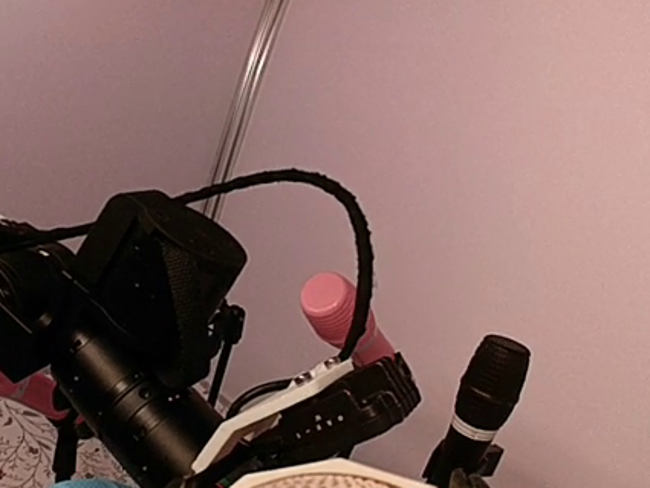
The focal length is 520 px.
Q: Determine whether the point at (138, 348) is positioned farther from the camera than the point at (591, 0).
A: no
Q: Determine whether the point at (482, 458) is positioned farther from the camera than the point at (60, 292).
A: yes
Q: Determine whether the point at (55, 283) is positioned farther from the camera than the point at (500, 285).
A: no
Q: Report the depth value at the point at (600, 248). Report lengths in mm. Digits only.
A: 597
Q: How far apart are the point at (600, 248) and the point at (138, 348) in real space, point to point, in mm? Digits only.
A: 571
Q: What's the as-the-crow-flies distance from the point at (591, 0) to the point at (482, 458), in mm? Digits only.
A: 607
